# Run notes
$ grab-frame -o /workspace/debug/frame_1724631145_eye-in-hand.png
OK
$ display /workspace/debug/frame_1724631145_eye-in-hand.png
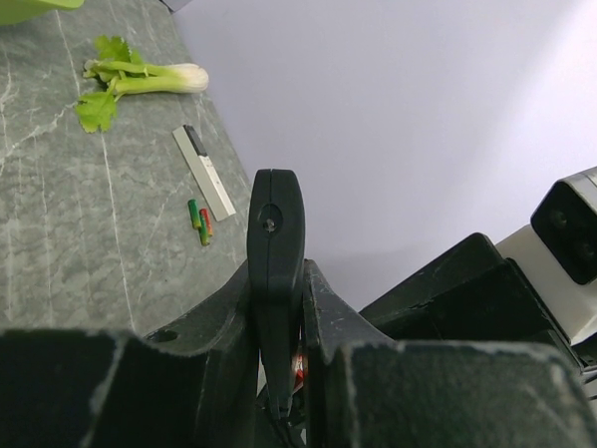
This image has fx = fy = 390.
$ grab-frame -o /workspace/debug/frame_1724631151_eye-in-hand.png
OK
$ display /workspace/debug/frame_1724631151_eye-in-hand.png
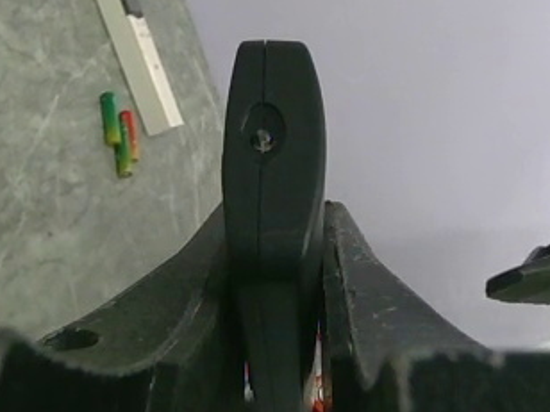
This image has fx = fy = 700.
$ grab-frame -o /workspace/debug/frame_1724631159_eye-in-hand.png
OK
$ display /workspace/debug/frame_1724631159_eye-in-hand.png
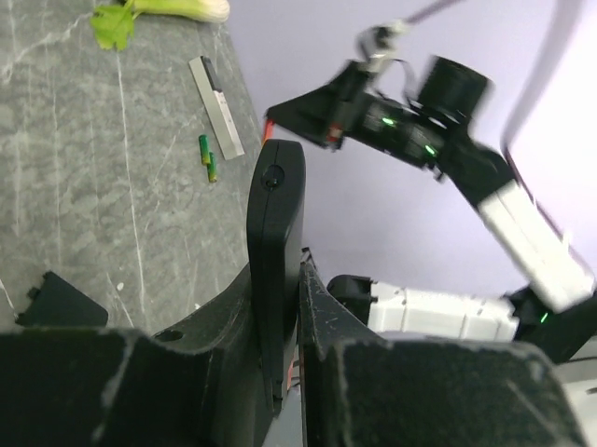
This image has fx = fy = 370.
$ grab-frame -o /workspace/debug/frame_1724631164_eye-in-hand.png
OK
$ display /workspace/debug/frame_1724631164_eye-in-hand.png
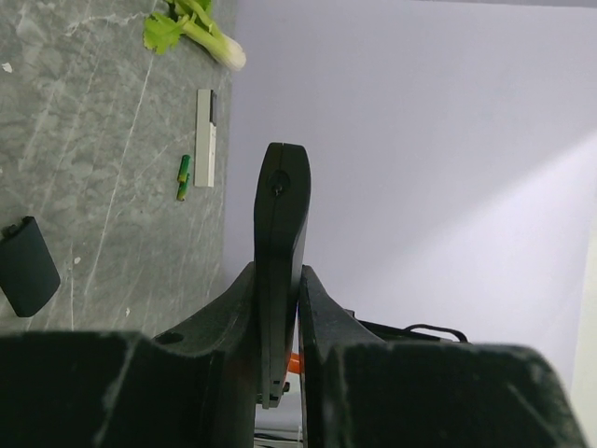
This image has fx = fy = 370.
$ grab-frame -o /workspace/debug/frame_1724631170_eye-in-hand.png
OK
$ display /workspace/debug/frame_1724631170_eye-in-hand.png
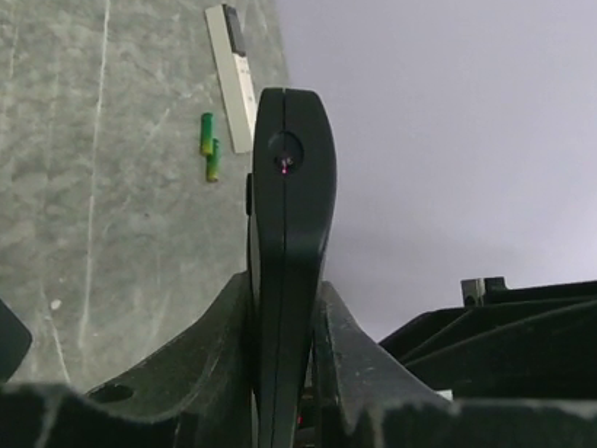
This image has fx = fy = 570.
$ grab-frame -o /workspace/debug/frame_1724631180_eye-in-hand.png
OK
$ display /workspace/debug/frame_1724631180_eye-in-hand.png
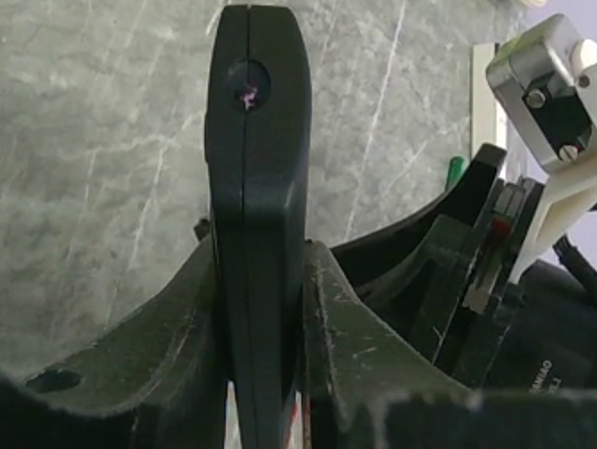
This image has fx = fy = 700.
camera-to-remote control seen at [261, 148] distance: 9 cm.
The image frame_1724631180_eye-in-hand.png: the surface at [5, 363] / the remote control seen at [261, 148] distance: 15 cm.
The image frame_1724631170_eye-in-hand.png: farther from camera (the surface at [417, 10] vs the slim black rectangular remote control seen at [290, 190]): The surface at [417, 10].
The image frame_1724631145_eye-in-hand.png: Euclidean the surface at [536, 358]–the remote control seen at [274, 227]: 7 cm.
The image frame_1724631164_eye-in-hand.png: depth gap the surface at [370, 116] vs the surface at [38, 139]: 60 cm.
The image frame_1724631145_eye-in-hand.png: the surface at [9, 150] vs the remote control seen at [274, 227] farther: The surface at [9, 150].
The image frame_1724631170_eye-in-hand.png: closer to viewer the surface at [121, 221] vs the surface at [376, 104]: The surface at [121, 221].
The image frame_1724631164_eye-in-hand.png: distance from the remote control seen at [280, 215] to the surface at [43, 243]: 23 cm.
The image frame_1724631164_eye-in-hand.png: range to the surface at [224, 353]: 6 cm.
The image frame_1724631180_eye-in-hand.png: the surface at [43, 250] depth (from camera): 22 cm.
